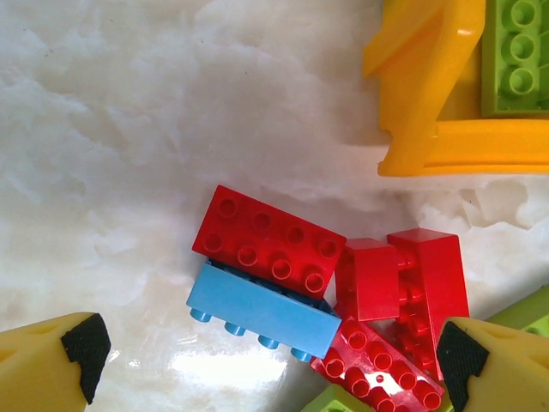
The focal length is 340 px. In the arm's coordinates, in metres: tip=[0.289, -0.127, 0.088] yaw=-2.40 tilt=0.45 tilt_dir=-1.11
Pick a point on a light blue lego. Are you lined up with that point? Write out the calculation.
Light blue lego: at (261, 311)
Spot straight below the gripper: (256, 289)
Error right in the picture ≈ 0.002 m
Error up in the picture ≈ -0.008 m
Picture right, in the arm's axes = (cos(yaw), sin(yaw)) = (cos(-2.40), sin(-2.40)) = (-0.737, -0.675)
Picture up, in the arm's axes = (-sin(yaw), cos(yaw)) = (0.675, -0.737)
Move = error right × picture right + error up × picture up = 0.002 × (-0.737, -0.675) + (-0.008) × (0.675, -0.737) = (-0.007, 0.005) m
New position = tip + move = (0.289, -0.127) + (-0.007, 0.005) = (0.282, -0.122) m
Length of the move = √((-0.007)² + 0.005²) = 0.009 m
Lined up (within 0.02 m)? 0.009 < 0.02, so yes
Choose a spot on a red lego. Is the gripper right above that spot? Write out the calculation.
Red lego: at (270, 240)
Spot straight below the gripper: (256, 289)
Error right in the picture ≈ 0.007 m
Error up in the picture ≈ 0.019 m
Picture right, in the arm's axes = (cos(yaw), sin(yaw)) = (cos(-2.40), sin(-2.40)) = (-0.737, -0.675)
Picture up, in the arm's axes = (-sin(yaw), cos(yaw)) = (0.675, -0.737)
Move = error right × picture right + error up × picture up = 0.007 × (-0.737, -0.675) + 0.019 × (0.675, -0.737) = (0.008, -0.019) m
New position = tip + move = (0.289, -0.127) + (0.008, -0.019) = (0.297, -0.146) m
Length of the move = √(0.008² + (-0.019)²) = 0.021 m
Lined up (within 0.02 m)? 0.021 ≥ 0.02, so no
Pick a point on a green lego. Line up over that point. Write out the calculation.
Green lego: at (514, 51)
Spot straight below the gripper: (256, 289)
Error right in the picture ≈ 0.129 m
Error up in the picture ≈ 0.113 m
Picture right, in the arm's axes = (cos(yaw), sin(yaw)) = (cos(-2.40), sin(-2.40)) = (-0.737, -0.675)
Picture up, in the arm's axes = (-sin(yaw), cos(yaw)) = (0.675, -0.737)
Move = error right × picture right + error up × picture up = 0.129 × (-0.737, -0.675) + 0.113 × (0.675, -0.737) = (-0.019, -0.170) m
New position = tip + move = (0.289, -0.127) + (-0.019, -0.170) = (0.270, -0.297) m
Length of the move = √((-0.019)² + (-0.170)²) = 0.171 m
Lined up before moving (within 0.02 m)? 0.171 ≥ 0.02, so no
